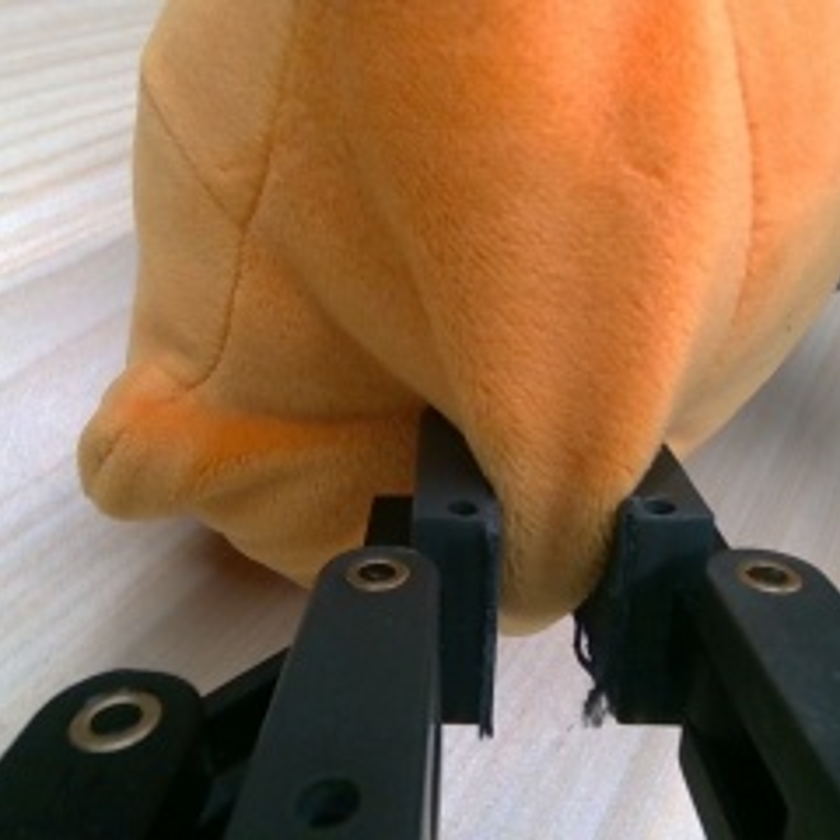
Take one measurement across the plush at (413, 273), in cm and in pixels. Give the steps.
True span ≈ 8.6 cm
Edges: (137, 229), (800, 335)
Span in pixels = √((800 - 137)² + (335 - 229)²) = 671 px
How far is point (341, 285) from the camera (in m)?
0.084
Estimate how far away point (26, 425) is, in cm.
14.6
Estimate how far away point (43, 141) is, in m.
0.188
